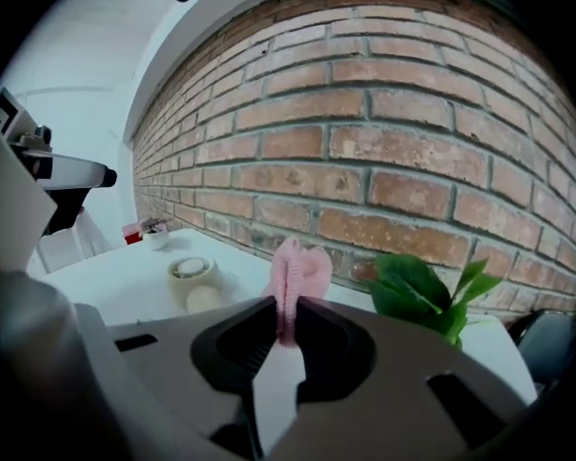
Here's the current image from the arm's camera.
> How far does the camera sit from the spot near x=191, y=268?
6.1 in
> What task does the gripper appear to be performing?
The gripper appears to be holding a pink cloth above a white surface.
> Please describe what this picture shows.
The picture shows a black-tipped gripper holding a piece of pink fabric over a white surface, with a leafy green plant, a rounded cream object and a brick wall in view.
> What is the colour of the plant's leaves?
Green
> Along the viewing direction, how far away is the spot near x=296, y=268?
4.1 in
